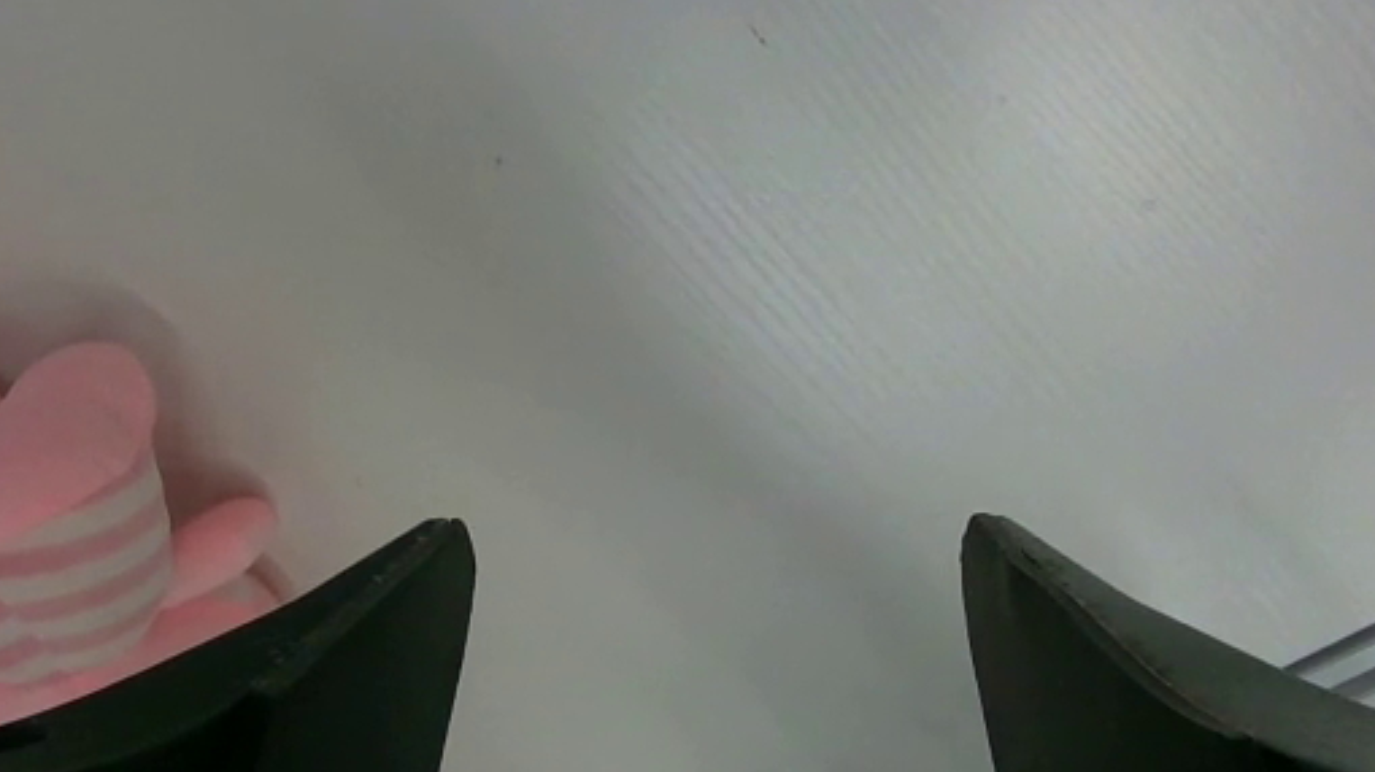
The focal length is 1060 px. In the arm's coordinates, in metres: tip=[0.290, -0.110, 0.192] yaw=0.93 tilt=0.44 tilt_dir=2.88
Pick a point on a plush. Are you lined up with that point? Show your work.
Plush: at (17, 549)
Going straight down, the gripper lands at: (825, 204)
Error right in the image ≈ -0.223 m
Error up in the image ≈ -0.085 m
Image right, in the arm's axes = (cos(yaw), sin(yaw)) = (cos(0.93), sin(0.93)) = (0.598, 0.802)
Image up, in the arm's axes = (-sin(yaw), cos(yaw)) = (-0.802, 0.598)
Move = error right · image right + error up · image up = -0.223 · (0.598, 0.802) + (-0.085) · (-0.802, 0.598) = (-0.065, -0.230) m
Goal = tip + move = (0.290, -0.110) + (-0.065, -0.230) = (0.225, -0.340) m
Length of the move = √((-0.065)² + (-0.230)²) = 0.239 m
Lined up (within 0.02 m)? 0.239 ≥ 0.02, so no
